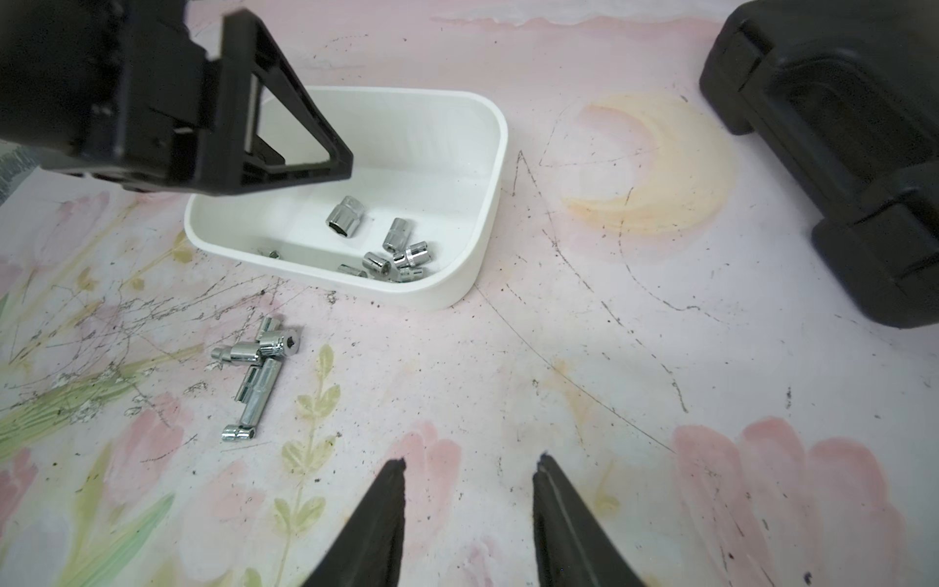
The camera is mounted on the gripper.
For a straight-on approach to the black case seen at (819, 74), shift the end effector 24.3 cm to the right and 11.0 cm up.
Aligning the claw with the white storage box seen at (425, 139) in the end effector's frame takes 3.8 cm to the left and 6.6 cm up.
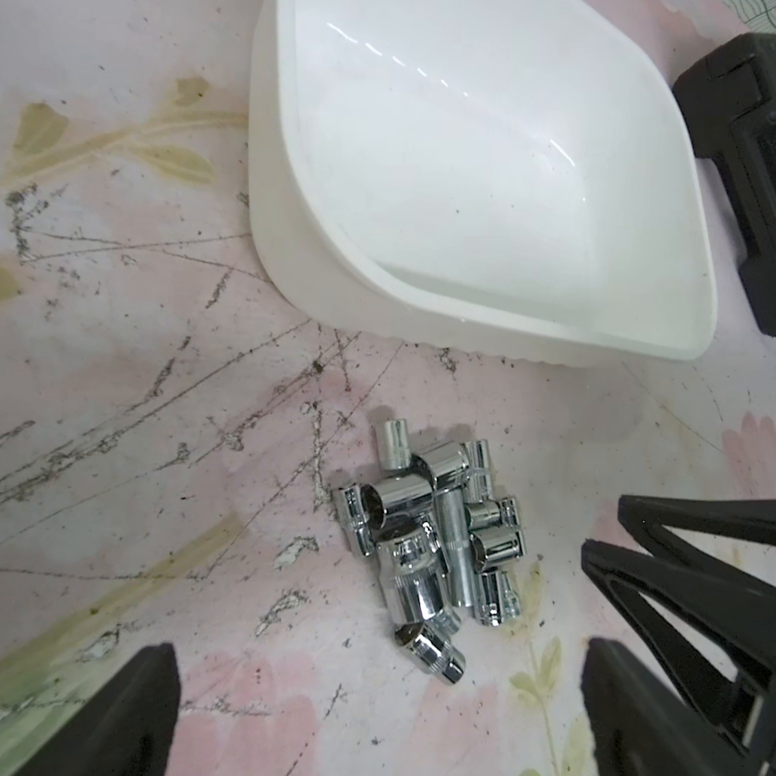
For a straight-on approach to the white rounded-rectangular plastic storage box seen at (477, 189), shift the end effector 5.1 cm to the right and 5.5 cm up.
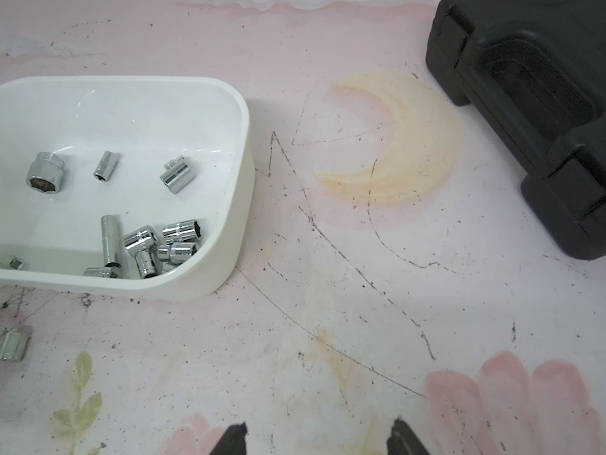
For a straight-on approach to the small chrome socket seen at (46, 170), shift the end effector 24.5 cm to the left and 2.8 cm up.
